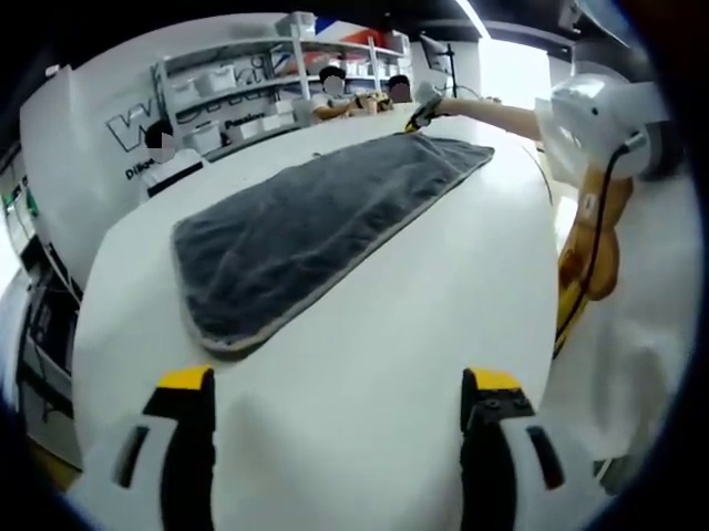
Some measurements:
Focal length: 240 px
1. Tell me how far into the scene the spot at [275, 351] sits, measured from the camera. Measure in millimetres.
It's 154 mm away.
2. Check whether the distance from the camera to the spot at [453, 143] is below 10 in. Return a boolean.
False
